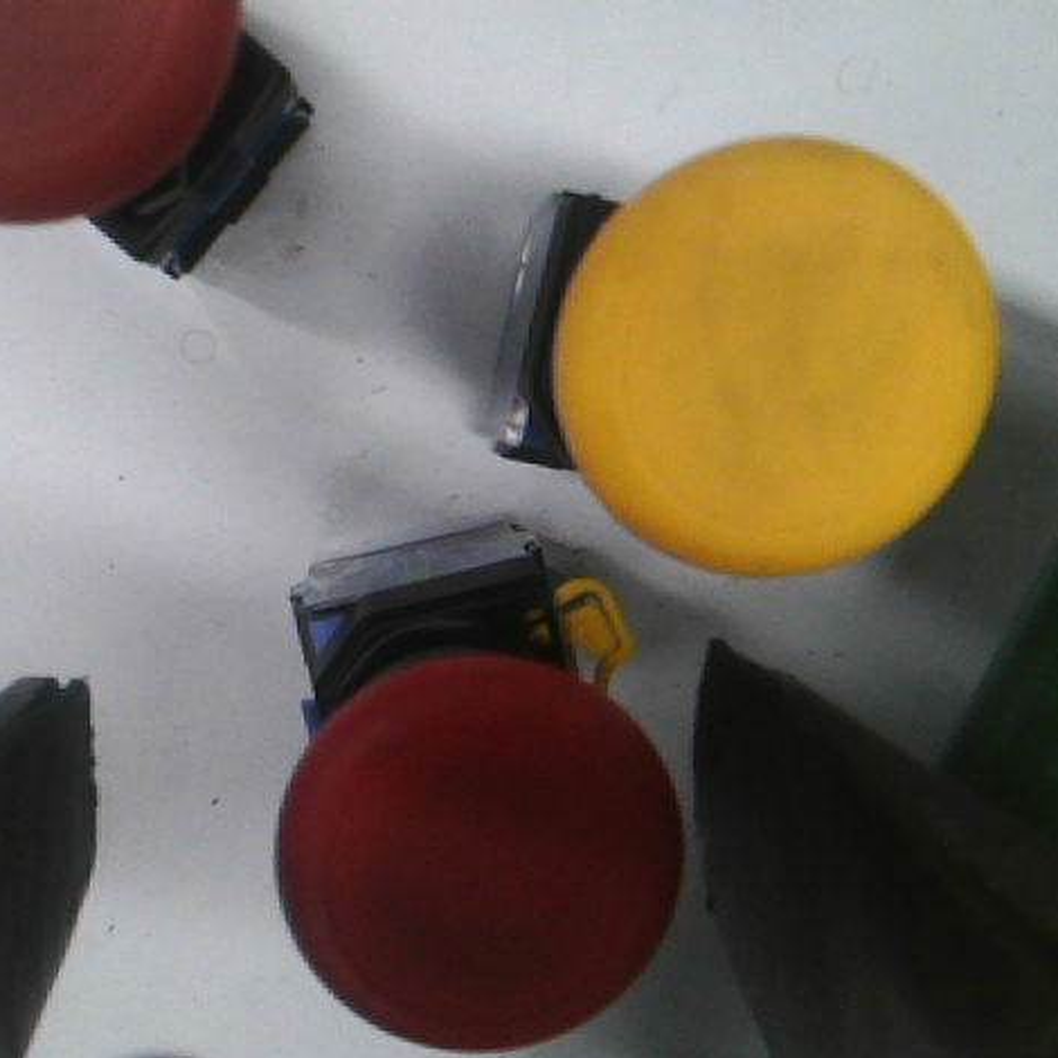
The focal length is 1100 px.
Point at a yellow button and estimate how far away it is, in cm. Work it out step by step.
Position in the image: (777, 347)
Endpoints: (676, 555), (876, 156)
Size in the image = sqrt((876 - 676)^2 + (555 - 156)^2) = 446 px
Actual size ≈ 3.8 cm
Depth = focal length * actual size / size in the image = 1100 * 3.8 / 446 = 9.4 cm
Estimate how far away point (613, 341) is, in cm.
9.6
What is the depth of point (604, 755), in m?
0.101
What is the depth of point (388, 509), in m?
0.173
